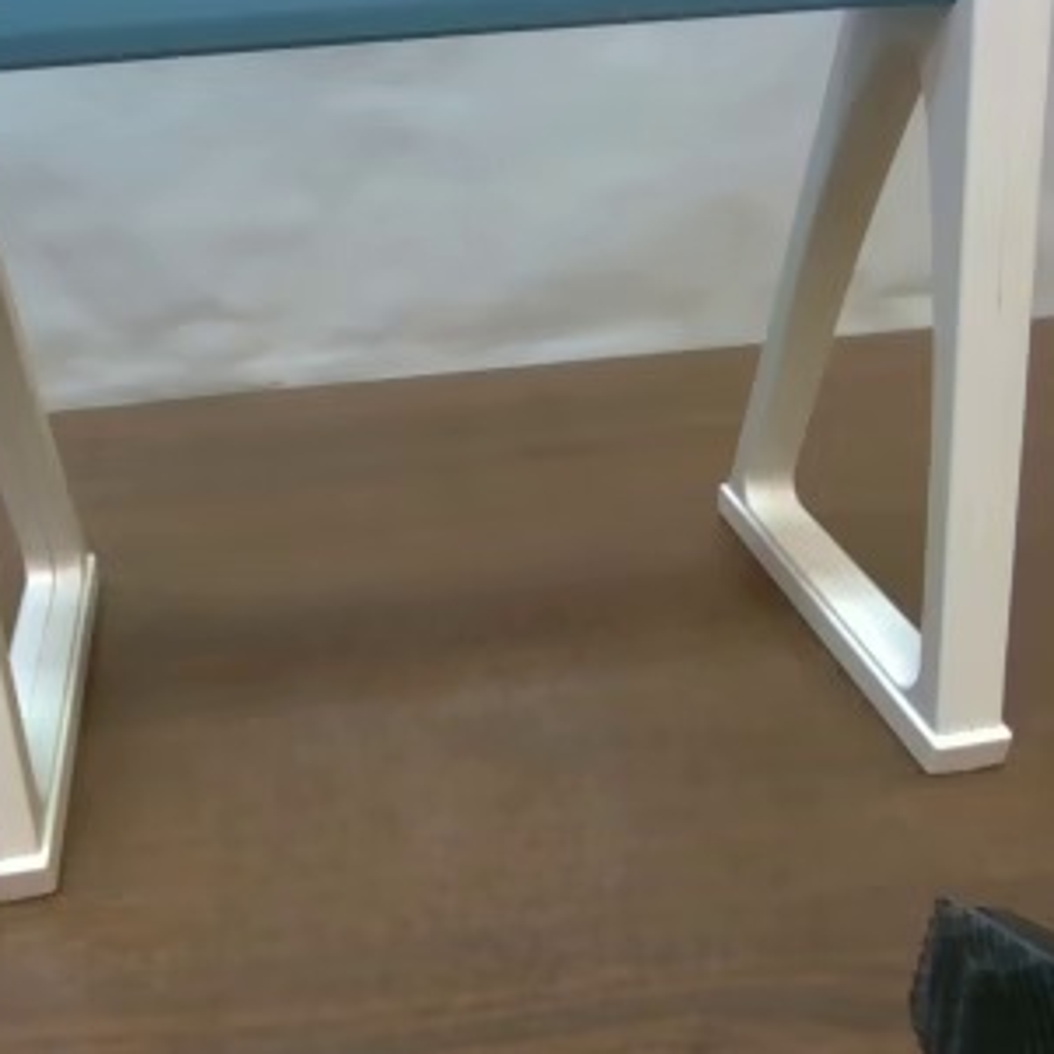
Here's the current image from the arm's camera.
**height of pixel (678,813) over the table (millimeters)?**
Approximately 0 mm.

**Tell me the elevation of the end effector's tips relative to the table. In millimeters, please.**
Approximately 172 mm.

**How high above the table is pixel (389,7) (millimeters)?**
Approximately 217 mm.

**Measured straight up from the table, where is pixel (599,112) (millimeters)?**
Approximately 127 mm.

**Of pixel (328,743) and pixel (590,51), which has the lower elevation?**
Pixel (328,743).

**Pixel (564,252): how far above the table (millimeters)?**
Approximately 57 mm.

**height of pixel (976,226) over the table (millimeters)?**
Approximately 159 mm.

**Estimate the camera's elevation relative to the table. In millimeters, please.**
Approximately 251 mm.

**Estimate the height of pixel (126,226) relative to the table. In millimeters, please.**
Approximately 91 mm.

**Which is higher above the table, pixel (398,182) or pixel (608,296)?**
Pixel (398,182).

